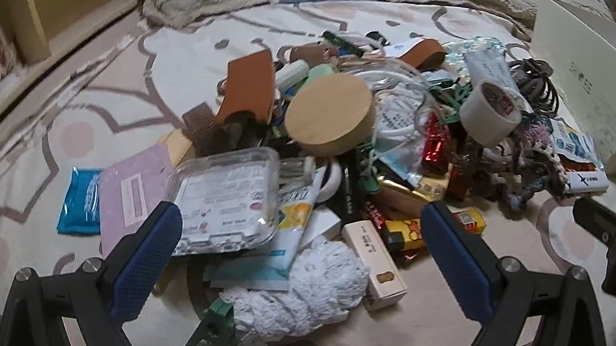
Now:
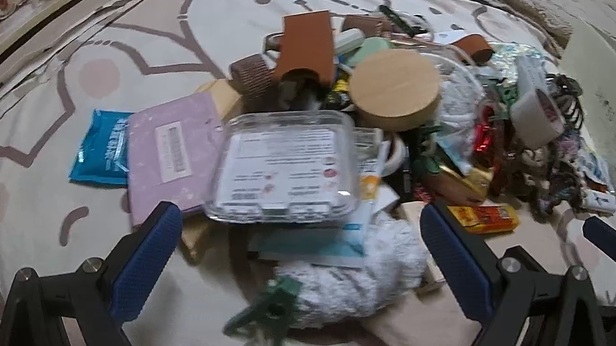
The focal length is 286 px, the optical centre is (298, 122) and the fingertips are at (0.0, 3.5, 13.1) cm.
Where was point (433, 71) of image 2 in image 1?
[364, 92]
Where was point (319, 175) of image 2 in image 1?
[245, 208]
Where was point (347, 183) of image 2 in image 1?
[265, 213]
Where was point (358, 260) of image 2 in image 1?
[284, 283]
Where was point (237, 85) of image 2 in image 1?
[188, 133]
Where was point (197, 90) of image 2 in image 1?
[156, 143]
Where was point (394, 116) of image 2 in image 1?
[324, 142]
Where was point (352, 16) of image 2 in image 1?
[302, 47]
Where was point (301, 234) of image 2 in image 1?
[239, 263]
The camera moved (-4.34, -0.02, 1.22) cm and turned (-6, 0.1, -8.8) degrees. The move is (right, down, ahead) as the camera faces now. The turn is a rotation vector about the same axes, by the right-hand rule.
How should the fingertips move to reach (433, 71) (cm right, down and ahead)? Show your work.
Match in image 1: (364, 92)
Lens distortion: too large to triangulate
Depth by eye ≈ 18.0 cm
Right of the camera ≈ 9.3 cm
Down from the camera ≈ -3.5 cm
Offset = (right, down, depth) - fingertips = (9.3, -3.5, 18.0) - (0.0, 3.5, 13.1) = (9.3, -7.0, 4.9) cm
If I closed now, would that point be between the fingertips? no
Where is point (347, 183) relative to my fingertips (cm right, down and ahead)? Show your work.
Match in image 1: (265, 213)
Lens distortion: small
Without the rotation = (265, 213) rotated by (6, -0.1, 8.8) degrees = (254, 175)
Shift in x = 254 - 347 = -93 px
Pixels from centre = 254 - 298 = -44 px
Depth = (focal length * move right - pixels from centre * move ahead) / shift = (286 * (-4.34) - (-44) * 1.22) / (-93) = (-1241.24 - (-53.68)) / (-93) = -1187.56 / (-93) = 12.8 cm
Right of the camera = (x - centre x) * depth / focal length = (347 - 298) * 12.8 / 286 = 2.2 cm
Down from the camera = (y - centre y) * depth / focal length = (183 - 122) * 12.8 / 286 = 2.7 cm
Offset = (right, down, depth) - fingertips = (2.2, 2.7, 12.8) - (0.0, 3.5, 13.1) = (2.2, -0.8, -0.3) cm
If I closed now, would that point be between the fingertips? maybe
